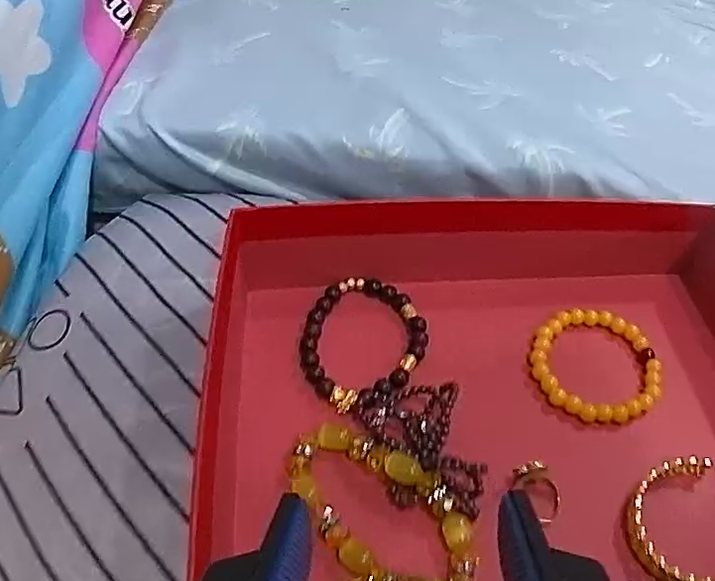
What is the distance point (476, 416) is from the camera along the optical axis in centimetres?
23.9

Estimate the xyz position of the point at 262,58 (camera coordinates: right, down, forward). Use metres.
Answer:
(-0.066, -0.159, 0.396)

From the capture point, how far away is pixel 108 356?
10.35 inches

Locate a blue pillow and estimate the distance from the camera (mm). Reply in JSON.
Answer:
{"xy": [551, 51], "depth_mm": 430}

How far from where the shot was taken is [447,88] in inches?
14.41

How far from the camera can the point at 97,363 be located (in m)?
0.261

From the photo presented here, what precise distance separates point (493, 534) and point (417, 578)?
0.111 feet

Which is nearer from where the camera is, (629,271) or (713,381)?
(713,381)

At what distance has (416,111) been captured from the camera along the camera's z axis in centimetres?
34.0

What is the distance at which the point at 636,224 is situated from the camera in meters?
0.275

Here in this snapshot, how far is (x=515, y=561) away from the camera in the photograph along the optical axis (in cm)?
9.6

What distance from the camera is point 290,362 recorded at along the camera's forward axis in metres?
0.259

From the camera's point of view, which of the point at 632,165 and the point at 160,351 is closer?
the point at 160,351

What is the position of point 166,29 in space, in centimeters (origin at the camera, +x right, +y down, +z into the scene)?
(-15.5, -21.2, 44.4)

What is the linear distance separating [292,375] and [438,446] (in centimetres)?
7.1

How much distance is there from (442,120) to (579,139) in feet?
0.267

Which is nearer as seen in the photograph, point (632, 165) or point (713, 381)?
point (713, 381)

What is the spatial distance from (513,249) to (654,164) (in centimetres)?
12.2
